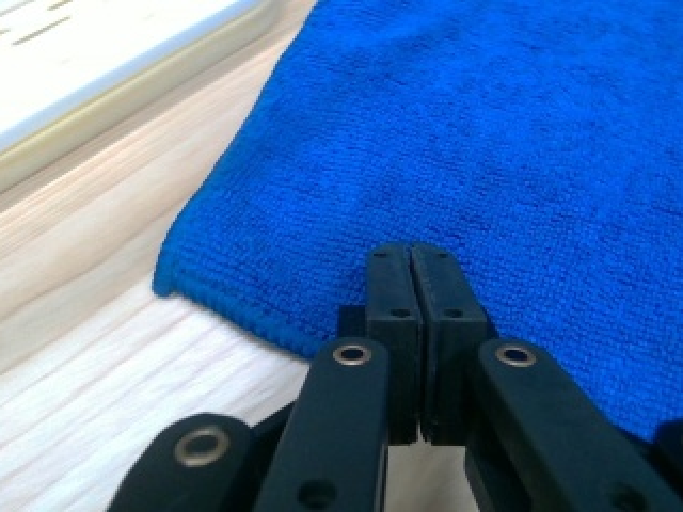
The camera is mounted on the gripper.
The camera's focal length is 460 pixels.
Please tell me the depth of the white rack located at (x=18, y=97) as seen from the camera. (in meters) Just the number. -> 0.136
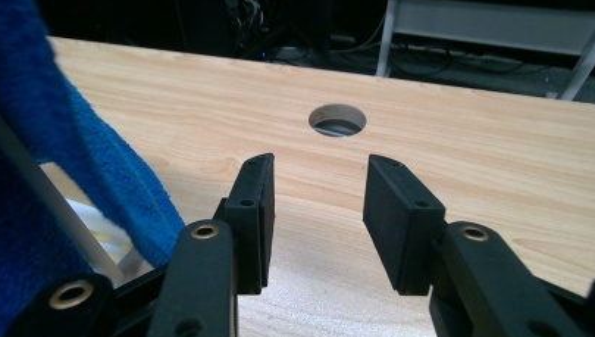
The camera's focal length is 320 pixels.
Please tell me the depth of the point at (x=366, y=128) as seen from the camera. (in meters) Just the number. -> 0.268
